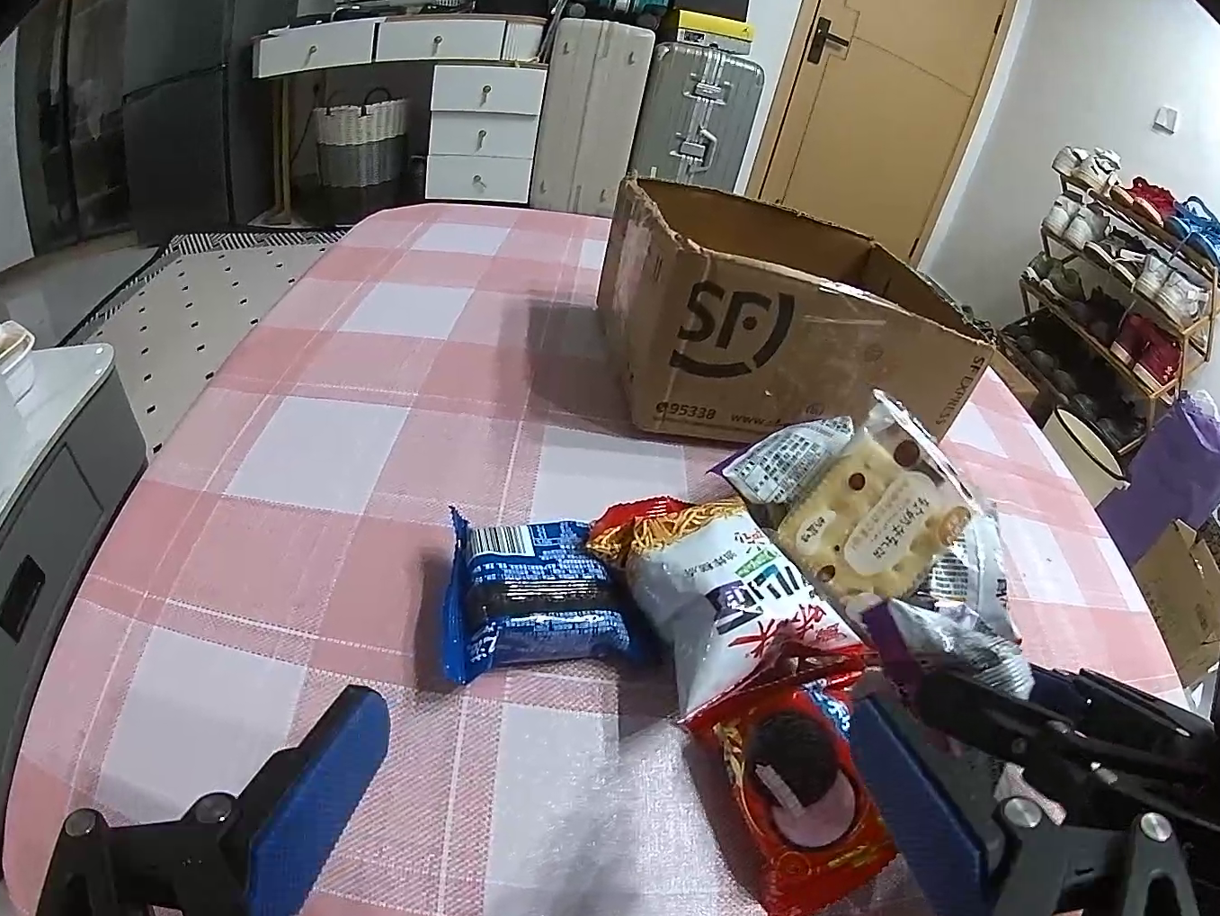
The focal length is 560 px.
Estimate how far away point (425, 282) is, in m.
0.44
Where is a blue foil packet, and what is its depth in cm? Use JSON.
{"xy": [526, 595], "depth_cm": 21.1}
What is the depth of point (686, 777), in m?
0.21
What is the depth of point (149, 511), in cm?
22.6
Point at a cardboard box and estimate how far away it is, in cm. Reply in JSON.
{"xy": [746, 318], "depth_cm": 27.7}
